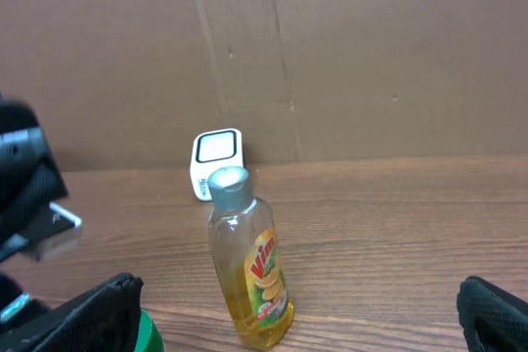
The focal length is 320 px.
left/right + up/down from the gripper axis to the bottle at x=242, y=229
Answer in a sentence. Shift 50 millimeters left and 66 millimeters down.
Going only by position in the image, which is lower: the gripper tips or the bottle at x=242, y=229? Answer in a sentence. In the image, the gripper tips appear lower than the bottle at x=242, y=229.
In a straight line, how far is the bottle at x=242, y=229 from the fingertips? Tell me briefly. Something like 153 millimeters.
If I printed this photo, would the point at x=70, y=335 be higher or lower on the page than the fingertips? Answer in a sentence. The point at x=70, y=335 is lower in the photo.
